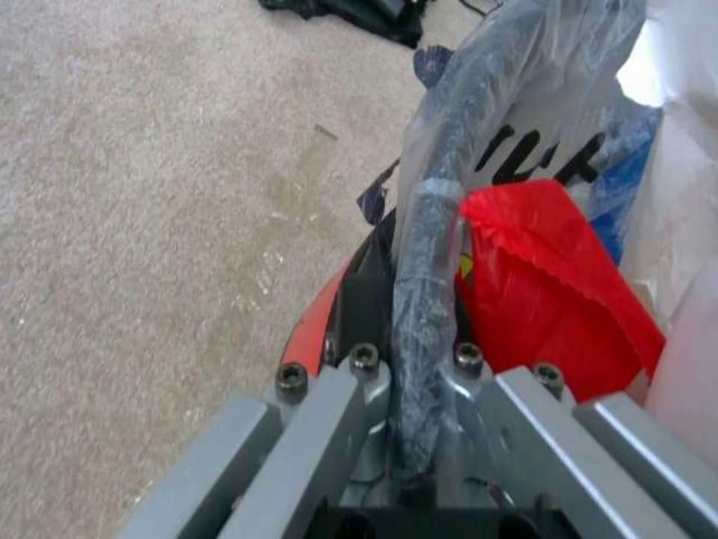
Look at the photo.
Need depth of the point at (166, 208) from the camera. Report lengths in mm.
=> I'd say 476 mm.
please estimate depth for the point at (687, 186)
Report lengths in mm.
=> Approximately 160 mm.
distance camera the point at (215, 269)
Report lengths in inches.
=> Roughly 18.3 in from the viewpoint.
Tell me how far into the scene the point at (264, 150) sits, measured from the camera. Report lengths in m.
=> 0.574 m.
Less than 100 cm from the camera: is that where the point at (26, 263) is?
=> Yes.
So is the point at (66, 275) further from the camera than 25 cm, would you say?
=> Yes.
